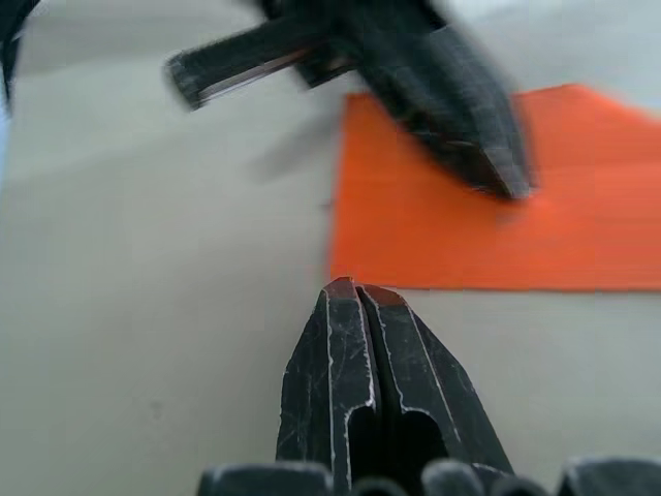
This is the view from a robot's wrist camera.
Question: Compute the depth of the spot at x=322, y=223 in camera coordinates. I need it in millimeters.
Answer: The depth is 126 mm.

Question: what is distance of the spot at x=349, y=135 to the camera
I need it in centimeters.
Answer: It's 14.3 cm away.

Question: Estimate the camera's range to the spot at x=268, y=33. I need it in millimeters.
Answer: 117 mm.

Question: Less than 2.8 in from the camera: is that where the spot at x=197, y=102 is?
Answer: No

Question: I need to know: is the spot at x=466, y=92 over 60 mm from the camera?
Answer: Yes

